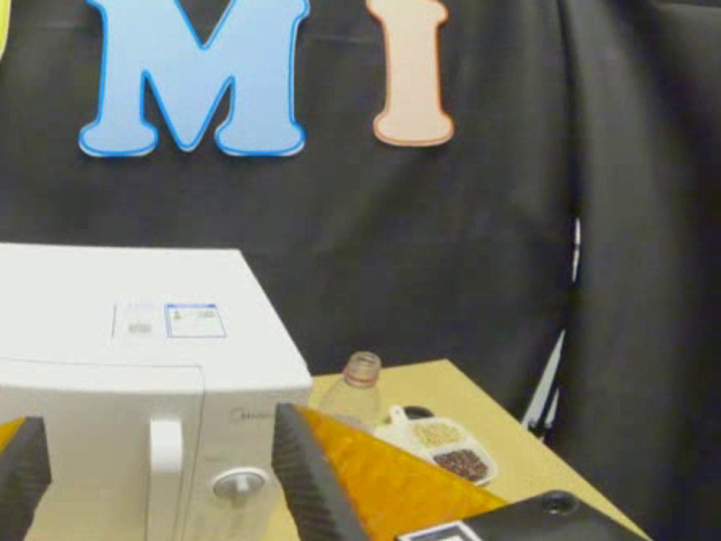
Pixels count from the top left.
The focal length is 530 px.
Find the distance between the microwave oven at <38, 398> and the camera. Report lengths in inches. Round it.
11 inches
depth check: the surface at <239, 273> vs the surface at <353, 238>, which is farther
the surface at <353, 238>
Can you tell if the surface at <343, 99> is closer to the camera than the surface at <72, 119>? Write 1 for yes and 0 for no.
0
How far apart are the surface at <72, 119> and the microwave oven at <38, 398> in real space, point to point in inches? Round it.
21 inches
How much distance separates the camera from the surface at <244, 286> in inches? Round it.
20 inches
How far back from the lens is the surface at <153, 374> in inches? Round it.
13 inches
Checking: how far is the surface at <257, 220> from my camera right now in inches? Round it.
33 inches
